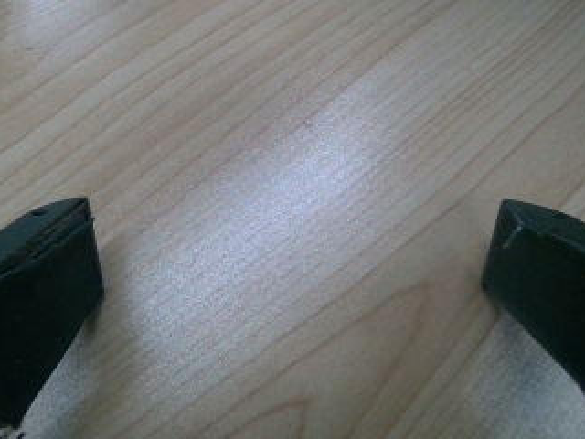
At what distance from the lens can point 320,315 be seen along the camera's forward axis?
0.312 feet

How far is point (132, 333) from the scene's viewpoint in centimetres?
8.9

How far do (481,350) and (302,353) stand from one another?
0.042 m

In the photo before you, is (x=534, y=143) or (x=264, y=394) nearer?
(x=264, y=394)

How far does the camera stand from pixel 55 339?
68 mm

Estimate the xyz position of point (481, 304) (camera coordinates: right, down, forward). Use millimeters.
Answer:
(46, 21, 99)

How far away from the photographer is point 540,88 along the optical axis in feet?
0.420

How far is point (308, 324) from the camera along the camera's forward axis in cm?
9.4

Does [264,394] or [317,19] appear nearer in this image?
[264,394]

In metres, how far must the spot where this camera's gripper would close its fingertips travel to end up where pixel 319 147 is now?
0.023

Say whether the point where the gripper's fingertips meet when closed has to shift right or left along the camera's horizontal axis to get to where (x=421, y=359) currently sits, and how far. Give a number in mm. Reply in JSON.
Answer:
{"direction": "right", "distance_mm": 27}

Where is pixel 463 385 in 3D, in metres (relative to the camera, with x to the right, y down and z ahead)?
(0.038, 0.037, 0.092)

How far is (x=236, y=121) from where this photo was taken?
0.375 feet

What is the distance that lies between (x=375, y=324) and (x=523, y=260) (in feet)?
0.114

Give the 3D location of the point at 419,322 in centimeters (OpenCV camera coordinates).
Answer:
(3.0, 2.5, 9.6)

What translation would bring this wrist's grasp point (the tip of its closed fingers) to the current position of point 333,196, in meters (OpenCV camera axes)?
(0.008, -0.008, -0.005)

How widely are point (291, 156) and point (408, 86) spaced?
4.5 cm

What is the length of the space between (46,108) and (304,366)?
10.1 centimetres

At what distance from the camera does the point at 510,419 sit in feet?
0.295

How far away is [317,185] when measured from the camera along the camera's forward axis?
0.108 meters

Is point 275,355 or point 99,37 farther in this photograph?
point 99,37

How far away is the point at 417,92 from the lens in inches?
4.86

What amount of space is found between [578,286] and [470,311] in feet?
0.118

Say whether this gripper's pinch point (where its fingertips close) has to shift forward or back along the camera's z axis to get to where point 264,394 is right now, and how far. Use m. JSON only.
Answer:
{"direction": "back", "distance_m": 0.025}

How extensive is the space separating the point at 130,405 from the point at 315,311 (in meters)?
0.046
